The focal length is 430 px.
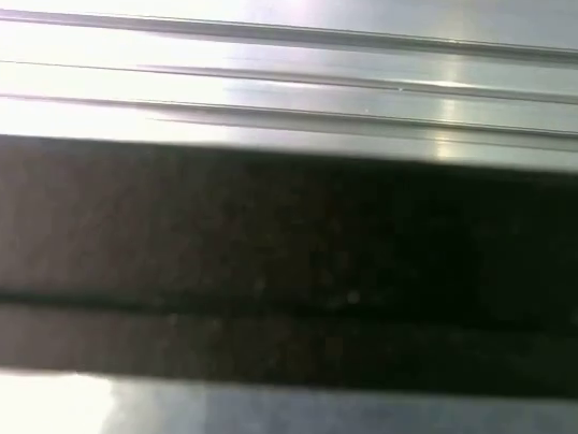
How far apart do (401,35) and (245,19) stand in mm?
72

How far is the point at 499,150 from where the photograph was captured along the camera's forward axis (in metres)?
0.195

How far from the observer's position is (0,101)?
190 millimetres

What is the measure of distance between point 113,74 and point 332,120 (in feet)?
0.332

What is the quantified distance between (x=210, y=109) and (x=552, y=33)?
16.3 cm

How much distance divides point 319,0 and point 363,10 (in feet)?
0.068

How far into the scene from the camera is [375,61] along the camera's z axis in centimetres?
19.6

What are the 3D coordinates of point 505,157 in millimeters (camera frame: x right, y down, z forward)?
(100, -27, 195)

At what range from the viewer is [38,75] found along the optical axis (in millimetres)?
191

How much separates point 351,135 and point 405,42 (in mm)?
50

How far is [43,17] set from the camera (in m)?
0.190

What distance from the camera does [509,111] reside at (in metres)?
0.197

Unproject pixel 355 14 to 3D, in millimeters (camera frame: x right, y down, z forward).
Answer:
(30, -93, 195)

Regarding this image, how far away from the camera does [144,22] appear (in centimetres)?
19.2

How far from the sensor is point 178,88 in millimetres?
194

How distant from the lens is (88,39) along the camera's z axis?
19.2cm

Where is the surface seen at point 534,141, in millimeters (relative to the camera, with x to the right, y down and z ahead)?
(114, -35, 196)

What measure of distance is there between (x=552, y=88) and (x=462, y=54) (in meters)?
0.045
